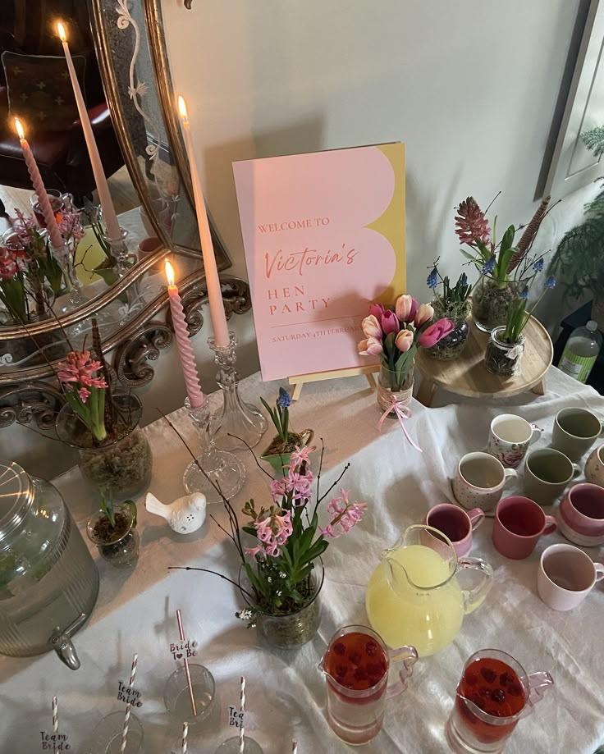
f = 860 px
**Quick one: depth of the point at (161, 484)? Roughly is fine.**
around 117 cm

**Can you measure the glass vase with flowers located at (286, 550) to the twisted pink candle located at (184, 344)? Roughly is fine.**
around 27 cm

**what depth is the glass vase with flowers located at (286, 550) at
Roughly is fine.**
around 100 cm

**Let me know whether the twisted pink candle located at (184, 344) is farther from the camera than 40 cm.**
yes

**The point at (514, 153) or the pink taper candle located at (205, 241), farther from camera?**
the point at (514, 153)

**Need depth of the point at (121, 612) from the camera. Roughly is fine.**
around 105 cm

